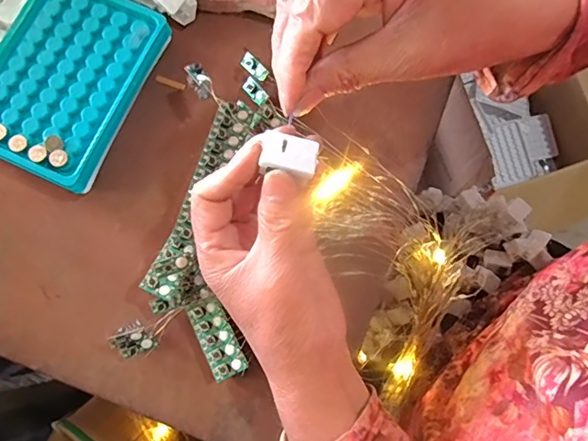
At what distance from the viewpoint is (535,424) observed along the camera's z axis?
9.39 inches

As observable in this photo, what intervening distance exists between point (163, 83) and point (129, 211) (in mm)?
95

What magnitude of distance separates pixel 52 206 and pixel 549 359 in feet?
1.038

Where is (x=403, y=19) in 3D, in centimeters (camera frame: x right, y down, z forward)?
(4.3, -8.0, 19.7)

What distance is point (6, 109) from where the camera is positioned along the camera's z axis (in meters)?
0.317

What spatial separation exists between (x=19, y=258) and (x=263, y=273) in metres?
0.188

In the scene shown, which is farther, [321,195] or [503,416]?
[321,195]

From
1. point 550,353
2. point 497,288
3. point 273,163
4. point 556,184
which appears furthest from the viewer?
point 556,184

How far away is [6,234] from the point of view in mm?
320

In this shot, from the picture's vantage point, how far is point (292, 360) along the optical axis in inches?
9.48

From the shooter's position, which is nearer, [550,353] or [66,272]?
[550,353]

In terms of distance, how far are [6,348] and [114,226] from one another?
103mm

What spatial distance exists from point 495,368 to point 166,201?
233 mm

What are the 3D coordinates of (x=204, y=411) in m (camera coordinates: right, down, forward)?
(-0.057, 0.120, 0.296)

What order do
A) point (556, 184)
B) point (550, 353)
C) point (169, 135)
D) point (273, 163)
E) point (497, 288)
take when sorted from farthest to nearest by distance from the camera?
1. point (556, 184)
2. point (497, 288)
3. point (169, 135)
4. point (550, 353)
5. point (273, 163)

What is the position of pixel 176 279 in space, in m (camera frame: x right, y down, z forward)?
(-0.070, 0.035, 0.282)

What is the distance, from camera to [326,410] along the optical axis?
24.8cm

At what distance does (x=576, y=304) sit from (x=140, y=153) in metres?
0.289

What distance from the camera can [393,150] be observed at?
1.094 ft

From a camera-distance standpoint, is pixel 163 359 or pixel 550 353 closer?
pixel 550 353

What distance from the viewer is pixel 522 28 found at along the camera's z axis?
0.672 ft

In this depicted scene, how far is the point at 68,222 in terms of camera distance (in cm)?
32.2

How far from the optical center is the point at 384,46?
206 mm
